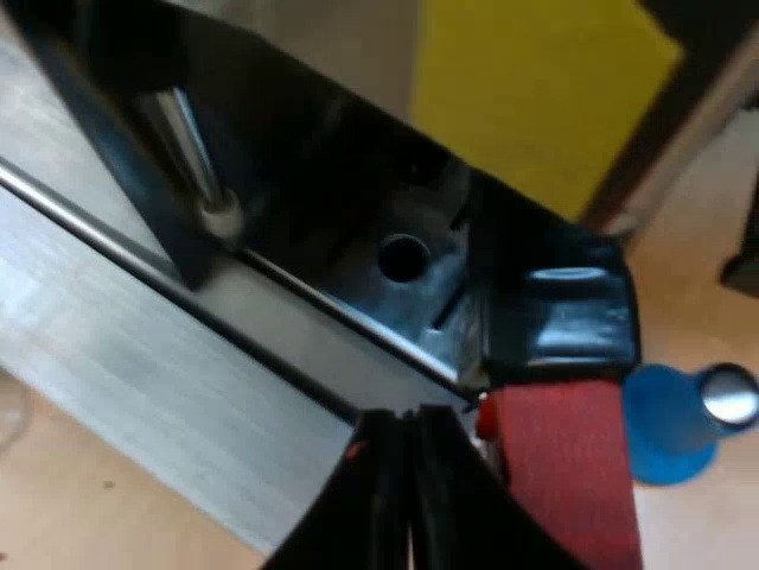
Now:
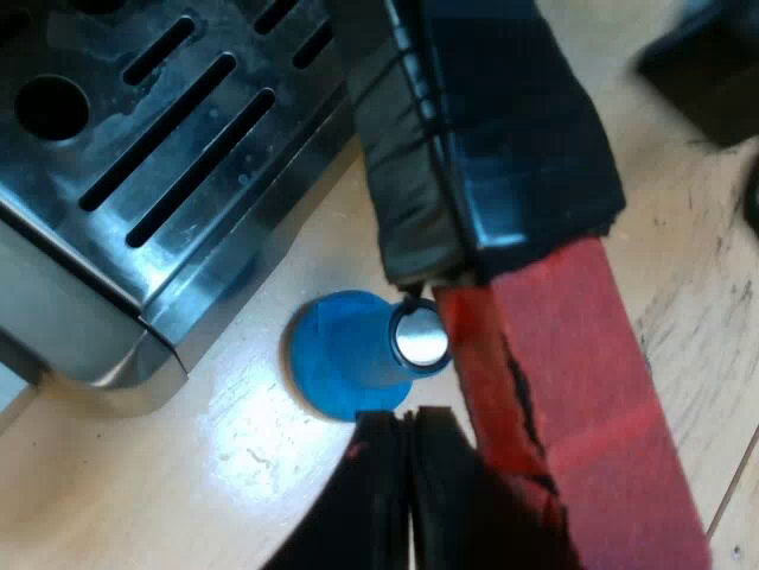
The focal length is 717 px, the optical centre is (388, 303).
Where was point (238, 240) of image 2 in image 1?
hidden
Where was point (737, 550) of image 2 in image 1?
out of view
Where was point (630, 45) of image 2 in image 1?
out of view
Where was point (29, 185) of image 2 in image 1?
[396, 317]
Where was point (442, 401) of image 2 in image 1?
[755, 461]
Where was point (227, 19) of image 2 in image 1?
hidden
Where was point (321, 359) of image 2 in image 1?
[630, 429]
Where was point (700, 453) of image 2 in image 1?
out of view
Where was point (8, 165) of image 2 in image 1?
[381, 305]
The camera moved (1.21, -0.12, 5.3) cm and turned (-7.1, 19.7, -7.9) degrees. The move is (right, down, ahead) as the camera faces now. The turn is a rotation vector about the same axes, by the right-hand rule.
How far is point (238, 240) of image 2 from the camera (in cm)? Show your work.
Same point in image 1: hidden, so can't triangulate
Depth ≈ 21.7 cm
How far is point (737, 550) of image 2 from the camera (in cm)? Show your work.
Same point in image 1: out of view, so can't triangulate
Depth ≈ 34.3 cm
